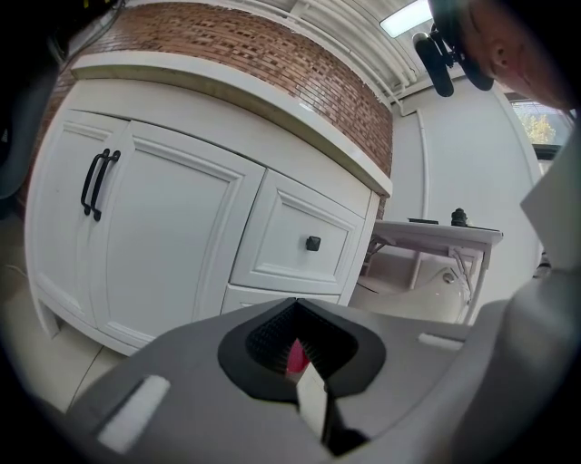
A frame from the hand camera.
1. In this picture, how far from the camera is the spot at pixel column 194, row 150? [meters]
0.176 meters
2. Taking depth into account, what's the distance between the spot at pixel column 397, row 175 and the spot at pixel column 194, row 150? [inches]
60.5 inches
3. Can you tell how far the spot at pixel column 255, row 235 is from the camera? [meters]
0.235 meters
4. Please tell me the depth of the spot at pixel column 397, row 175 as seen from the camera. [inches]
42.6 inches
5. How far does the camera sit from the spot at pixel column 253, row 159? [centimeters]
21.9 centimeters
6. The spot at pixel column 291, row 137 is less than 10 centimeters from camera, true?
No
